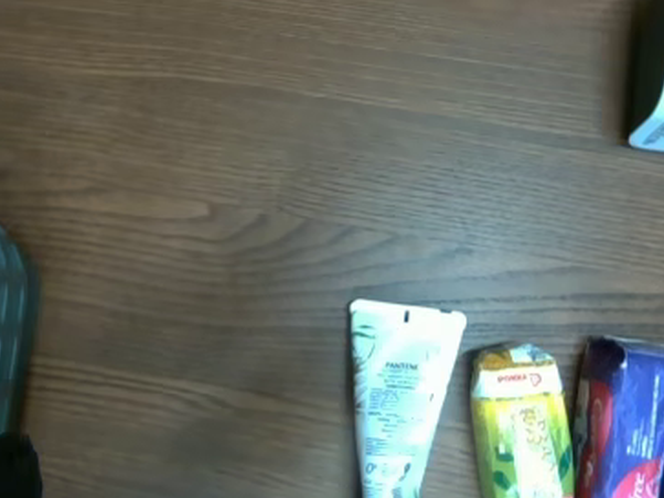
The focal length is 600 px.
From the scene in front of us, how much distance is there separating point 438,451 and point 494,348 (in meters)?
0.080

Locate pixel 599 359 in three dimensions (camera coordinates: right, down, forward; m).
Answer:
(0.171, 0.071, 0.375)

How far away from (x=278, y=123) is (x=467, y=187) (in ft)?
0.465

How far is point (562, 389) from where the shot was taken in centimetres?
40.4

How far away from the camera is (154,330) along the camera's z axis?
413mm

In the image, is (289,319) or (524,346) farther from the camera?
(289,319)

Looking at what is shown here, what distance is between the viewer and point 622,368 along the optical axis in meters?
0.350

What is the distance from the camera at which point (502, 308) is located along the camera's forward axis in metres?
0.411

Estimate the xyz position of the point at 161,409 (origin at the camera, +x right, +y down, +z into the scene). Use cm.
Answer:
(-11.7, 11.0, 40.7)

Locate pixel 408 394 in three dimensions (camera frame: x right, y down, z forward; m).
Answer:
(0.048, 0.091, 0.370)

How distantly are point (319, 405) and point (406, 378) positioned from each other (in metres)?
0.070

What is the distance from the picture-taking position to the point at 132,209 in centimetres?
42.3

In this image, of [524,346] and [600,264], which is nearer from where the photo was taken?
[524,346]

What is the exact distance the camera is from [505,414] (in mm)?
362

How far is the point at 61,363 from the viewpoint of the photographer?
0.412 metres

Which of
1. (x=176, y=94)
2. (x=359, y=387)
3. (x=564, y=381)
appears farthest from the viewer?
(x=176, y=94)

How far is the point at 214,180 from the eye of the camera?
42.4 centimetres

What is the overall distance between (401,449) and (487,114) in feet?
0.784

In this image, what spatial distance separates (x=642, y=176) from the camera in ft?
1.377

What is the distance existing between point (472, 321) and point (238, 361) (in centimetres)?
16.4

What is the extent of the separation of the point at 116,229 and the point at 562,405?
32.1 centimetres

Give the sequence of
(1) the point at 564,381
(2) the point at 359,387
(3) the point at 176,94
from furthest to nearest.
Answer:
1. (3) the point at 176,94
2. (1) the point at 564,381
3. (2) the point at 359,387

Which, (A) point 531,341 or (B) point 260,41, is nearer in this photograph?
(A) point 531,341
